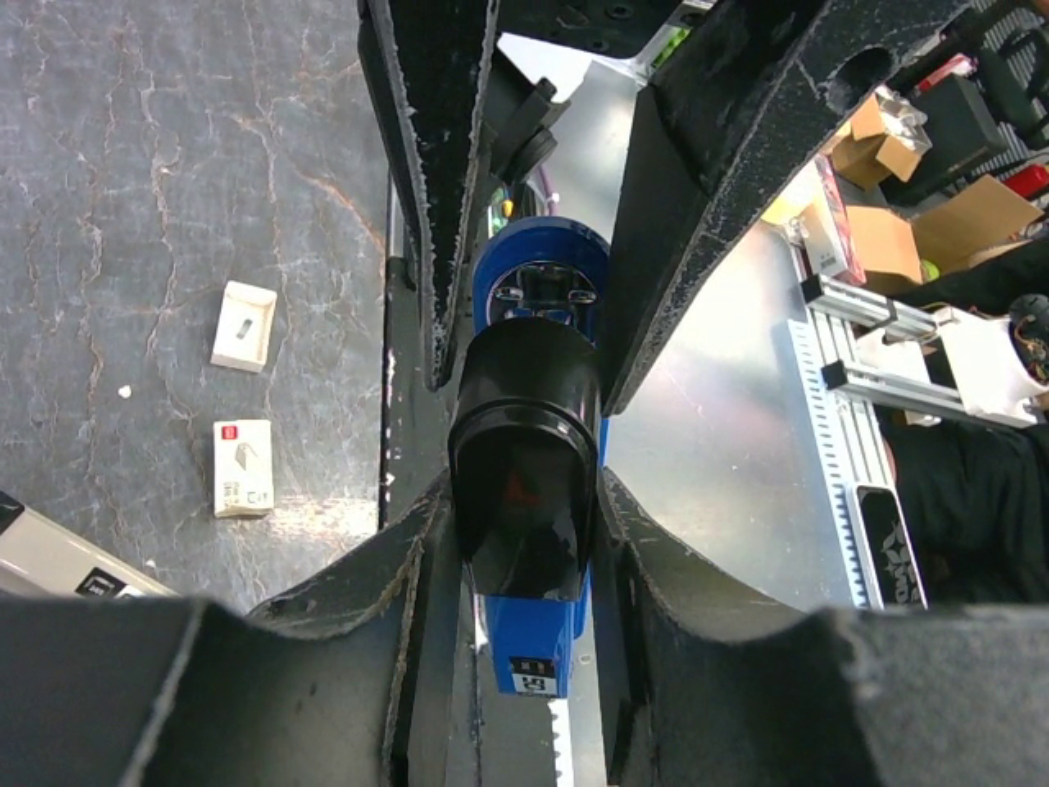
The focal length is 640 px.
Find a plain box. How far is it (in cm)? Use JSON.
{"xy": [989, 212], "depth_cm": 241.5}
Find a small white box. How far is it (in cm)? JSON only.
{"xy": [241, 441], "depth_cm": 37.1}
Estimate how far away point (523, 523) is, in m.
0.126
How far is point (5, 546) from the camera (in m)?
0.273
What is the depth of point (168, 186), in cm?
41.9
